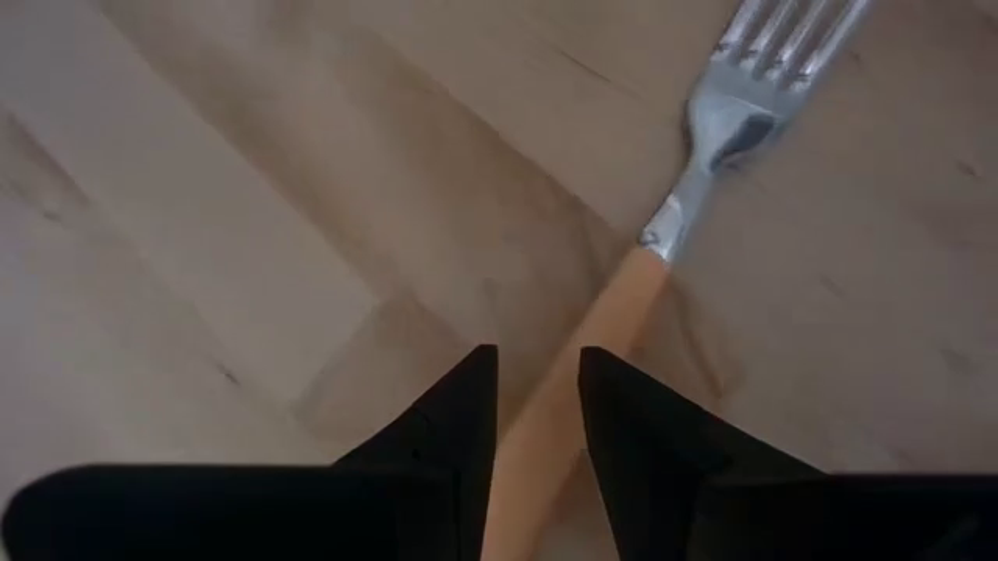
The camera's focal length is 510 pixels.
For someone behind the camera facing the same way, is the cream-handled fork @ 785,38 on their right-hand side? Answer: Yes.
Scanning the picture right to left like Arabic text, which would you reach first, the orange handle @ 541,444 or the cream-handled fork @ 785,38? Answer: The cream-handled fork.
